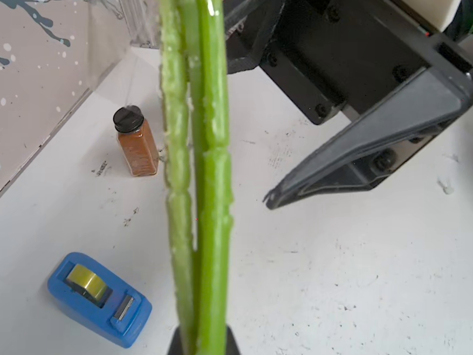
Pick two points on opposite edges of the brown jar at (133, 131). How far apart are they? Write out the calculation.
Physical span: about 11.2 cm
Opposite edges: (125, 107), (148, 175)
Span in pixels = sqrt((148 - 125)^2 + (175 - 107)^2) = 72 px
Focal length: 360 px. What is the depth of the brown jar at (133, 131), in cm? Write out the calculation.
Depth = focal length * physical span / span in pixels = 360 * 11.2 / 72 = 56.0 cm
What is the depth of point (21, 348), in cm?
43.1
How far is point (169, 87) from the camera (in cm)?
7.3
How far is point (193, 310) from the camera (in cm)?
6.8
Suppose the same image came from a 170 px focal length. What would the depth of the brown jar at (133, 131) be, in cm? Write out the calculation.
Depth = focal length * physical span / span in pixels = 170 * 11.2 / 72 = 26.4 cm
